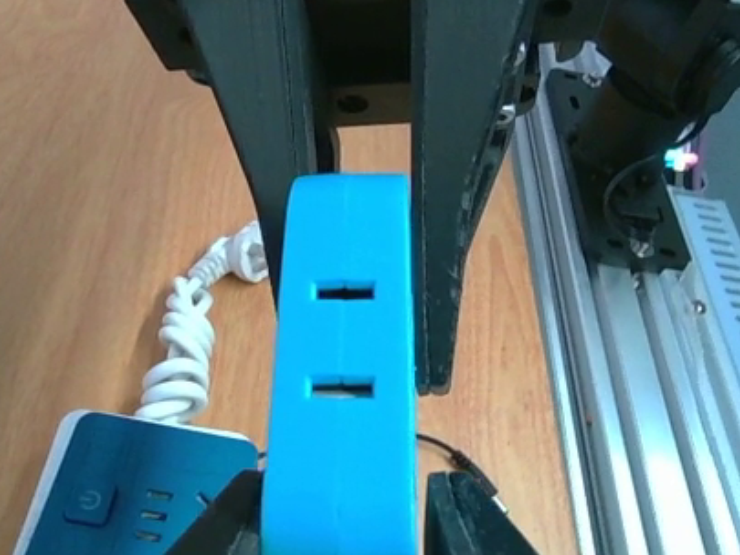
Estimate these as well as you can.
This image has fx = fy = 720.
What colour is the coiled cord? The coiled cord is white.
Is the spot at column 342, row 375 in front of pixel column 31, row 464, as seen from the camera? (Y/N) Y
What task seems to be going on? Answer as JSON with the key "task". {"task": "a robot seems to be handling a bright blue slotted object above a wooden table"}
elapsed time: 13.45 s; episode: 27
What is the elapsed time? 13.45 s
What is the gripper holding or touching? It appears to be holding a bright blue block-like object with two narrow slots.
